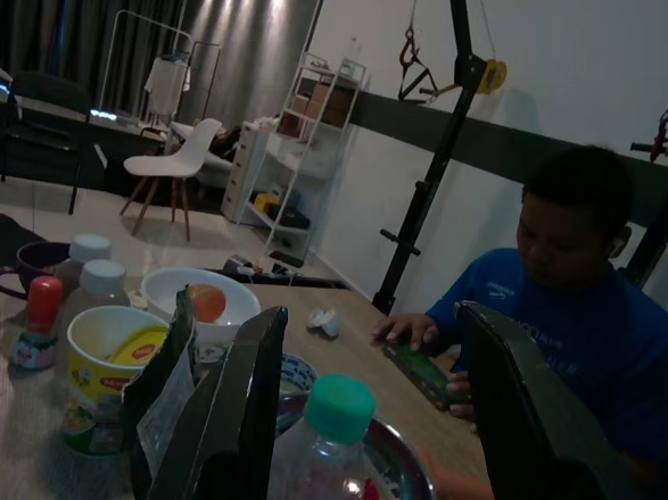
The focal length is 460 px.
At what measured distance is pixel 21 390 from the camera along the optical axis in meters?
0.416

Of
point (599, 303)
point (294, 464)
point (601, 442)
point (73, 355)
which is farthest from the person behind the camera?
point (599, 303)

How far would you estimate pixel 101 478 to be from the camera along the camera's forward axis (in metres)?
0.362

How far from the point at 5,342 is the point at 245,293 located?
0.904 ft

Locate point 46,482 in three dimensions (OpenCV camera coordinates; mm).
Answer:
(-216, 175, 344)

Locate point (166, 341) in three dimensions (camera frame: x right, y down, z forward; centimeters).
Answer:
(-10.4, 5.7, 28.4)

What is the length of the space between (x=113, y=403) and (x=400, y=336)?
0.498 metres

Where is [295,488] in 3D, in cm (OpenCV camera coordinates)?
(-1.7, 10.5, 20.2)

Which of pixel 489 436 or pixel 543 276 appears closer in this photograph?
pixel 489 436

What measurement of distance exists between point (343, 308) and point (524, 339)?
2.482ft

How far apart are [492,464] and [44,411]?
43.8 centimetres

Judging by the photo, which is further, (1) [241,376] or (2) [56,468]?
(2) [56,468]

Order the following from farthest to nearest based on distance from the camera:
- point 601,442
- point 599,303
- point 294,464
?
1. point 599,303
2. point 294,464
3. point 601,442

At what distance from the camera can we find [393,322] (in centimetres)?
77.6

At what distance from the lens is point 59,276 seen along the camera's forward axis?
459mm

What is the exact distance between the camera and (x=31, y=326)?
0.438 m

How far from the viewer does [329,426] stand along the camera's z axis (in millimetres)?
193

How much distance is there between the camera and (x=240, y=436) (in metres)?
0.069

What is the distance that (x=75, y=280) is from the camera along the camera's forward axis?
0.458 m

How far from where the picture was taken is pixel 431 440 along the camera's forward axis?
1.840 ft

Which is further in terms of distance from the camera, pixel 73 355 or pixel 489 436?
pixel 73 355

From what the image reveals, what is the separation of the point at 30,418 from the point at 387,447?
1.046ft

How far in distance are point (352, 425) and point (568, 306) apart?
69.6 cm
